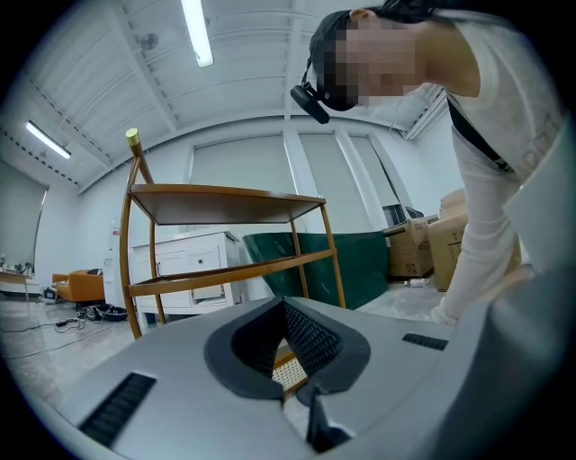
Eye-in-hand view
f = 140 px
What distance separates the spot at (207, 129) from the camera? The depth at the spot at (207, 129) is 1.88 m.
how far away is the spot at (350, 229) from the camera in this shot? From where the picture was taken, the spot at (350, 229) is about 1.87 m away.
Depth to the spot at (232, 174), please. In camera coordinates, the spot at (232, 174) has a depth of 1.91 m.
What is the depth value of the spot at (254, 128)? Judging by eye, the spot at (254, 128) is 1.99 m from the camera.
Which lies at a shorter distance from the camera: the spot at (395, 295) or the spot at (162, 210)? Comparing the spot at (395, 295) and the spot at (162, 210), the smaller distance from the camera belongs to the spot at (162, 210).
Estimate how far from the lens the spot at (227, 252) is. The spot at (227, 252) is at a depth of 1.03 m.
